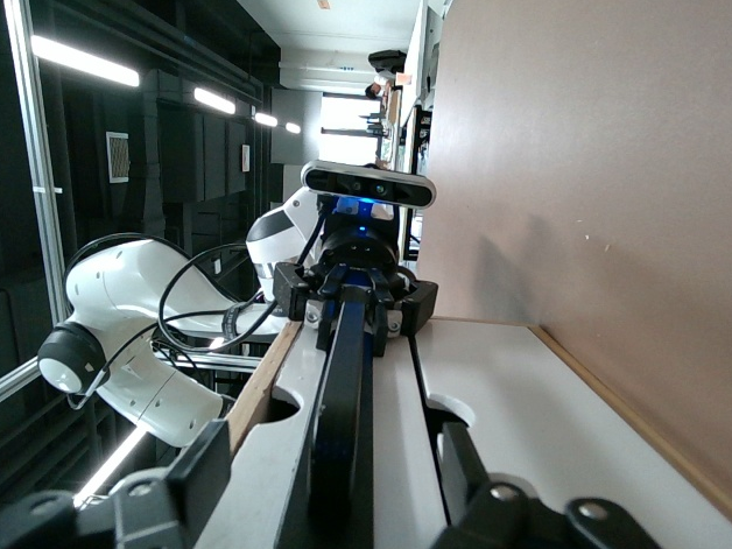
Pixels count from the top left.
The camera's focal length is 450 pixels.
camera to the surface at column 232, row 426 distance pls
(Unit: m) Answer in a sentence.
In camera coordinates, the surface at column 232, row 426 has a depth of 0.201 m.
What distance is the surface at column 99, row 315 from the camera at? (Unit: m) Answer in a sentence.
In this image, the depth of the surface at column 99, row 315 is roughly 0.627 m.
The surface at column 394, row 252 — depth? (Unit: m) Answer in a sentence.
Relative to the camera, the surface at column 394, row 252 sits at a depth of 0.401 m.
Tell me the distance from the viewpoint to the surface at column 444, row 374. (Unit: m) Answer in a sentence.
The camera is separated from the surface at column 444, row 374 by 0.273 m.
